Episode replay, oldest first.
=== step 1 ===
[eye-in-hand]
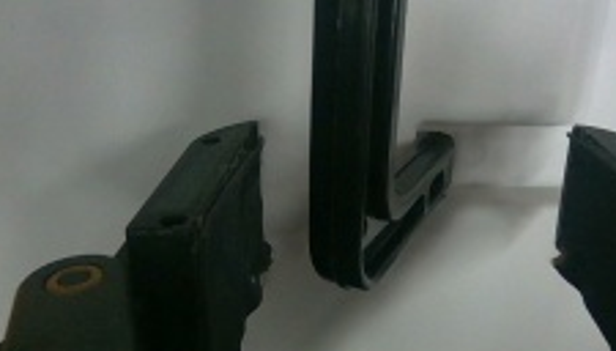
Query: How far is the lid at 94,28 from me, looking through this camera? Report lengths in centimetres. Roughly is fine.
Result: 11 centimeters
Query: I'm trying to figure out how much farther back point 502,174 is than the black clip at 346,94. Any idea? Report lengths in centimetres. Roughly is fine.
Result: 5 centimeters
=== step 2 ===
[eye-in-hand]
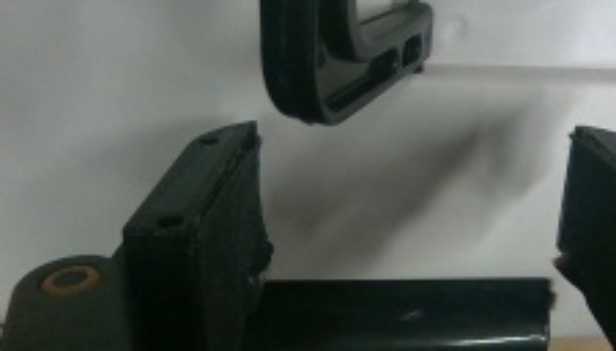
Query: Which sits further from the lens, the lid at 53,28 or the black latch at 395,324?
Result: the black latch
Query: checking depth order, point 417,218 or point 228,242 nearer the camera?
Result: point 228,242
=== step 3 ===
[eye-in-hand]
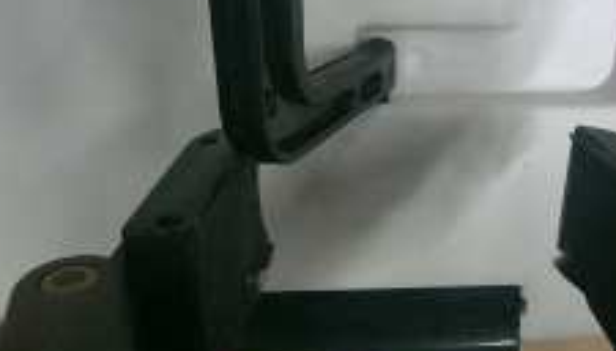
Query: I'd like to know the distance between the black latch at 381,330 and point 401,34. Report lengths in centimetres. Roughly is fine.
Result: 7 centimeters
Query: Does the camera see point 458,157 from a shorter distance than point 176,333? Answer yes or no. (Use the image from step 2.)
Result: no
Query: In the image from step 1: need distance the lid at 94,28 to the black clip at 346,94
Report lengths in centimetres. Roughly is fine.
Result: 6 centimeters
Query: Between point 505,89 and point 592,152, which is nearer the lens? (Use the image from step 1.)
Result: point 592,152
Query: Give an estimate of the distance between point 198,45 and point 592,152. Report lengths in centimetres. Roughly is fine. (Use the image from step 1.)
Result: 7 centimeters
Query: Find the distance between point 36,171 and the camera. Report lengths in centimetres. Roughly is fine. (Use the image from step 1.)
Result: 11 centimeters
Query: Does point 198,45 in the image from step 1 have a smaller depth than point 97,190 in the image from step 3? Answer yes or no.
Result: yes
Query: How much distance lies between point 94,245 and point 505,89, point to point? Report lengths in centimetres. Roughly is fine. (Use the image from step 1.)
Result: 8 centimeters
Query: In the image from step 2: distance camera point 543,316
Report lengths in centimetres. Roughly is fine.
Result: 13 centimeters
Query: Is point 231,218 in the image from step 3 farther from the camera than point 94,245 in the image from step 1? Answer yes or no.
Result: no
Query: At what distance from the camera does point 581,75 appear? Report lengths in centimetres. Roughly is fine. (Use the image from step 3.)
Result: 12 centimeters
